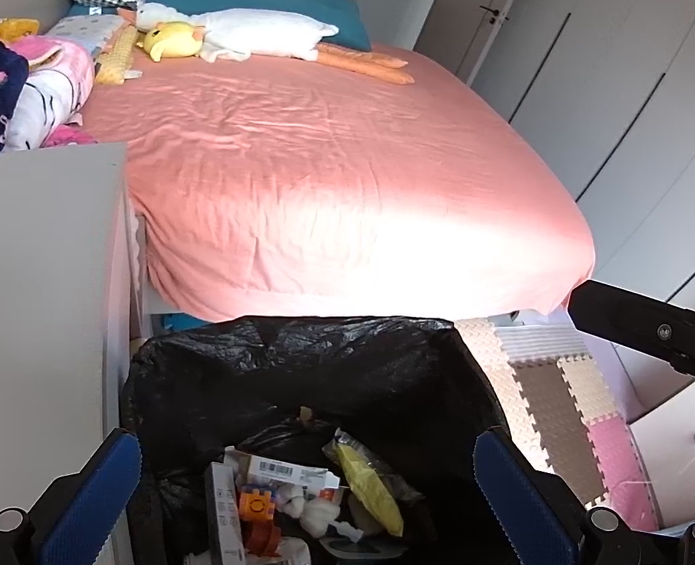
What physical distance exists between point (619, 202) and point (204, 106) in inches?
73.65

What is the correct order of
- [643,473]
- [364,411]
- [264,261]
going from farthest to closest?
[643,473], [264,261], [364,411]

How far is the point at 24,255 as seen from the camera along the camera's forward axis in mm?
213

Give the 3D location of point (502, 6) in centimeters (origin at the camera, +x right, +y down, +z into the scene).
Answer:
(100.3, -174.8, 199.1)

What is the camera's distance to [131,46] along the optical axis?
1.07 metres

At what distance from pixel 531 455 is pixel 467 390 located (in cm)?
96.7

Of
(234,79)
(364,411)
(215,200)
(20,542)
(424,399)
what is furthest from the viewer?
(234,79)

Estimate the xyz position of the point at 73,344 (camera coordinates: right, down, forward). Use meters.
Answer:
(-0.155, 0.032, 0.191)

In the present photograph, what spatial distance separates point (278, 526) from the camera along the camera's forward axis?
1.299 feet

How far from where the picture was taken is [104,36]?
0.96 m

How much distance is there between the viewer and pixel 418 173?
1.05 m

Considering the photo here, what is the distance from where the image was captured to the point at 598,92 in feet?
5.57

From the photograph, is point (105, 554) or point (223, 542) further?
point (223, 542)

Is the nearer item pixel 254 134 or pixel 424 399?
pixel 424 399

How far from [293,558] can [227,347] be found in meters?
0.25

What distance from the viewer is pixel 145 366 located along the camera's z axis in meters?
0.29

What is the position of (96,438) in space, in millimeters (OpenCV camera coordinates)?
(-125, 75, 164)

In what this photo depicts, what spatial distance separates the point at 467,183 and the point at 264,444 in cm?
92.7

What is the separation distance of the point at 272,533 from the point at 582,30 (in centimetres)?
258.5

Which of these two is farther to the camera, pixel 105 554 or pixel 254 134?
pixel 254 134

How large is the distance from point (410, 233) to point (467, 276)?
267 mm

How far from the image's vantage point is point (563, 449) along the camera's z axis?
1.17 metres

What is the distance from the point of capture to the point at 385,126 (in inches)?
46.65
